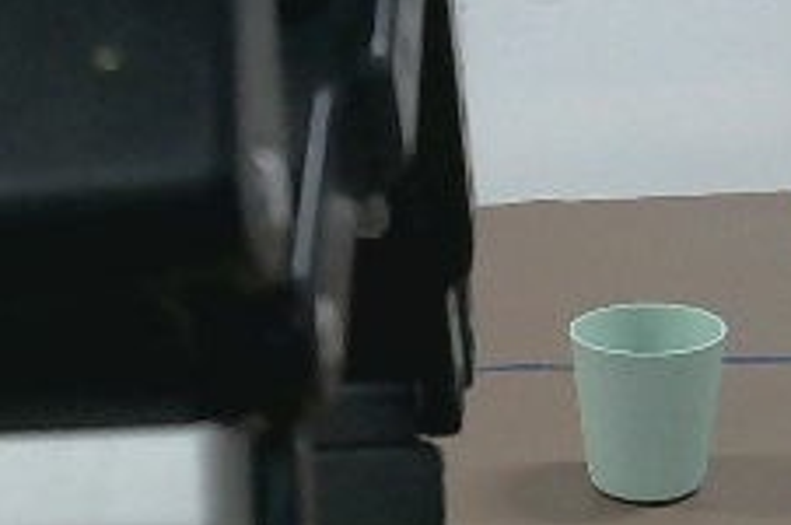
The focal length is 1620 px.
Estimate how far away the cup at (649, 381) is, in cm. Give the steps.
Actual span ≈ 10.3 cm
Endpoints: (649, 306), (649, 502)
Apparent span = 502 - 306 = 196 px
Depth = focal length · actual span / apparent span = 1620 · 10.3 / 196 = 85.1 cm
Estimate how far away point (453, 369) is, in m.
0.199
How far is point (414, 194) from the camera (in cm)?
18.8
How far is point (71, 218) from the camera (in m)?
0.090
